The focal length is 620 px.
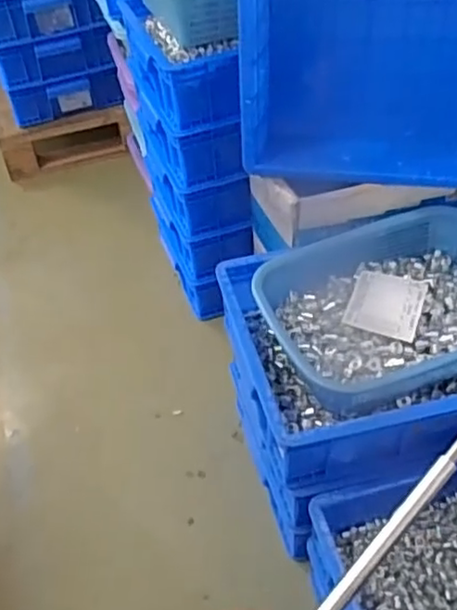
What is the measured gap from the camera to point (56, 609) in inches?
34.42

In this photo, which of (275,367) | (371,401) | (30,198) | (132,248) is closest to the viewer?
(371,401)

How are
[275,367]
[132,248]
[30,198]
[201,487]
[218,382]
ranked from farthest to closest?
[30,198] → [132,248] → [218,382] → [201,487] → [275,367]

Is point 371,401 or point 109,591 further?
point 109,591

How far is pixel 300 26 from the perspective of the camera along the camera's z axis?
2.892 feet

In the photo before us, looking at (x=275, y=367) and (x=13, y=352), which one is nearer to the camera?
(x=275, y=367)

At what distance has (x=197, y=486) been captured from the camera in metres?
0.995

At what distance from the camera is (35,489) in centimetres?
100.1

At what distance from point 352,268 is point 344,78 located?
27.7cm

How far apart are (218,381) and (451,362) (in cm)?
46.1

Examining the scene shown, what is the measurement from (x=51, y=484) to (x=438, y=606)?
1.965 ft

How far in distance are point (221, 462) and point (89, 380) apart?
30.1 cm

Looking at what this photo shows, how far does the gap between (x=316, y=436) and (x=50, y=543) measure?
0.494m

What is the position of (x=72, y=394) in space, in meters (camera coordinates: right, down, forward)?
(-0.285, 0.164, 1.127)

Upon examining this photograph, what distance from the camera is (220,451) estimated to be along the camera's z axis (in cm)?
103.2

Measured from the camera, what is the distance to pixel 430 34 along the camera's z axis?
83.8 centimetres

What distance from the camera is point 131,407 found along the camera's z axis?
1.102 meters

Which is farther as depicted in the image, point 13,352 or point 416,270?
point 13,352

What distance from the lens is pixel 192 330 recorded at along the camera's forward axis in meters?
1.236

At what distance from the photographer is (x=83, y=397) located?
44.20 inches

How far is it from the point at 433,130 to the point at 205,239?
0.413 m

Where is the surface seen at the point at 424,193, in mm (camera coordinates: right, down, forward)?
(277, -159, 902)

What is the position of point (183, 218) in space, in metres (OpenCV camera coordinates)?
(-0.080, -0.151, 1.083)
